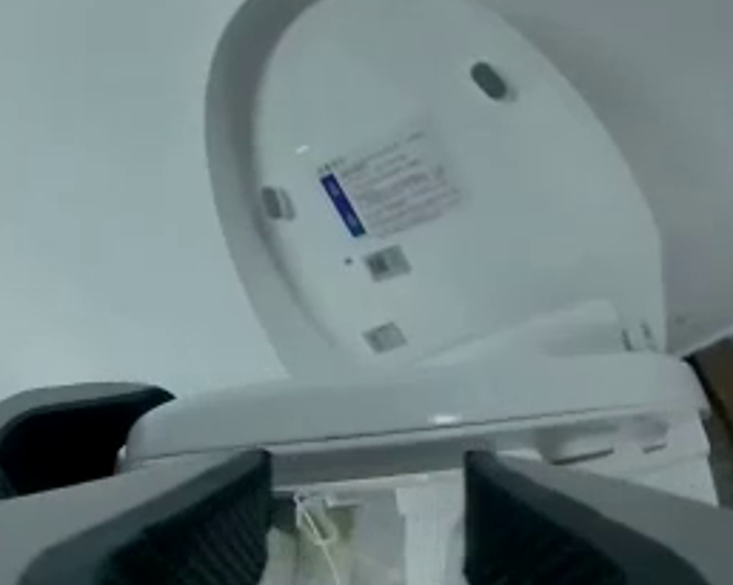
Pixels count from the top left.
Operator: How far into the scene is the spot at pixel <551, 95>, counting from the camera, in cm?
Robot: I'd say 33.1 cm.
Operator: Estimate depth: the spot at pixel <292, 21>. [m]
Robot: Roughly 0.370 m.
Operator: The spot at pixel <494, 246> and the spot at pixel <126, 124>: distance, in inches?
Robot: Best guess: 18.9 in.
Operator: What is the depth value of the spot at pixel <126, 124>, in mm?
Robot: 480 mm from the camera.
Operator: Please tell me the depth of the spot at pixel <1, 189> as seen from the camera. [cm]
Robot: 56.9 cm or so.
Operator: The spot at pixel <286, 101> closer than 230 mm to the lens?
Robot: no
